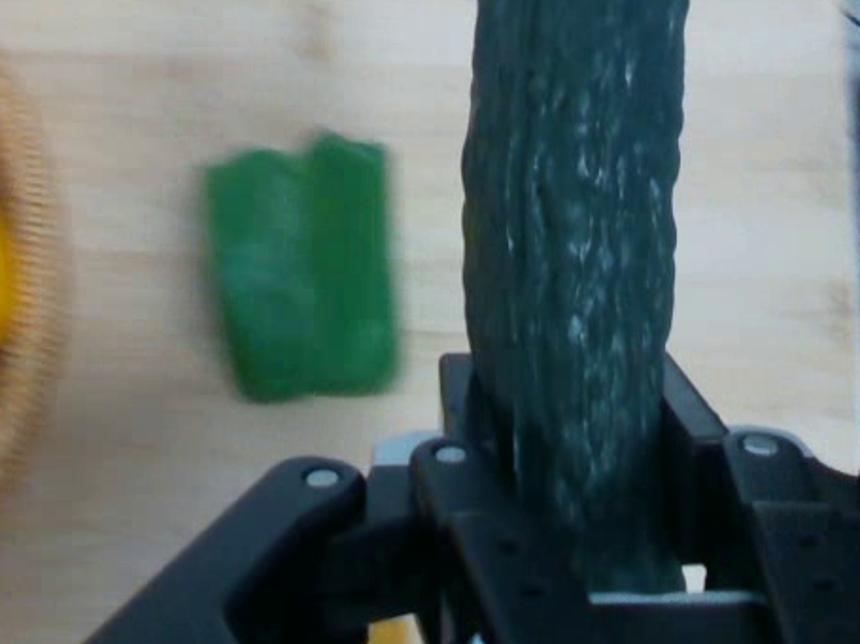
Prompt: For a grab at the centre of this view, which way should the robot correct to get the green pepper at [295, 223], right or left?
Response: left

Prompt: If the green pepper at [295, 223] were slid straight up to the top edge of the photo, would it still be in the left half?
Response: yes

